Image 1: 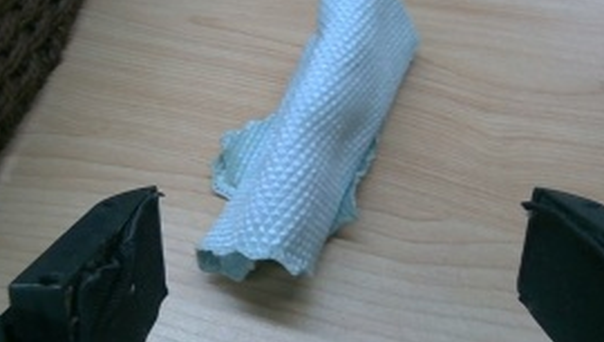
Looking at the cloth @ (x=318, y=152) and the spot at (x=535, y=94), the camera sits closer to the cloth @ (x=318, y=152).
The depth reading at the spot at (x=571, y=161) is 20.5cm.
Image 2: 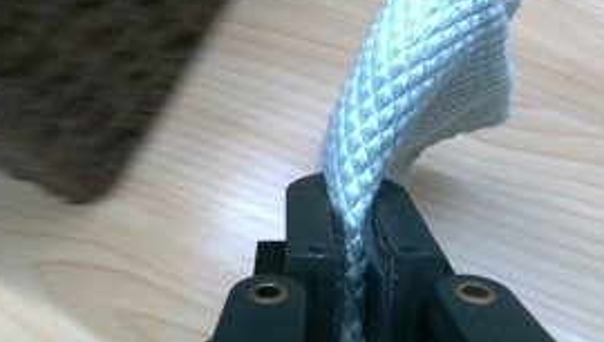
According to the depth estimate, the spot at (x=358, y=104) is 9.3cm from the camera.
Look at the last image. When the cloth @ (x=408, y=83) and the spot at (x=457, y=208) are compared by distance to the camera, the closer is the cloth @ (x=408, y=83).
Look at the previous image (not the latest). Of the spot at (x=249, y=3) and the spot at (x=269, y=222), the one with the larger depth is the spot at (x=249, y=3).
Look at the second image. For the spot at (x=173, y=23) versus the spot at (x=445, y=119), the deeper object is the spot at (x=173, y=23).
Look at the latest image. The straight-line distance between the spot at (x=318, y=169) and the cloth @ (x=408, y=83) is 8.9cm.
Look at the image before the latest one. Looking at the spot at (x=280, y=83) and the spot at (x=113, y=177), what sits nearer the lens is the spot at (x=113, y=177).
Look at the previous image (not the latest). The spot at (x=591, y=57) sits 24.3cm from the camera.
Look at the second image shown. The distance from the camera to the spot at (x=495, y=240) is 16.6cm.
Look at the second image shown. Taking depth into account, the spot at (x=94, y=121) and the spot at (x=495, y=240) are 14.1cm apart.
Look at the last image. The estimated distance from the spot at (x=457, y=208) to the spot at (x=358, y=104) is 9.3cm.
